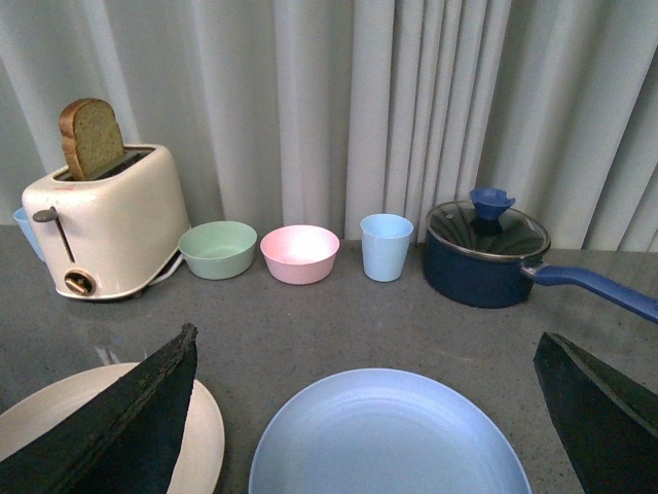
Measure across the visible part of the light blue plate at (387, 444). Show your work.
Physical span ≈ 20.8 cm
Edges: (265, 431), (500, 431)
Apparent span = 500 − 265 = 235 px
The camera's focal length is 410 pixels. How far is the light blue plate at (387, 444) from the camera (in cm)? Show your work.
Depth = focal length × physical span / apparent span = 410 × 20.8 / 235 = 36.3 cm
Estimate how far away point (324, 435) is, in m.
0.38
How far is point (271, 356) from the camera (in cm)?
47.7
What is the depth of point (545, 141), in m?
0.63
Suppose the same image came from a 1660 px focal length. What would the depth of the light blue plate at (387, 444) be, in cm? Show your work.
Depth = focal length × physical span / apparent span = 1660 × 20.8 / 235 = 146.9 cm
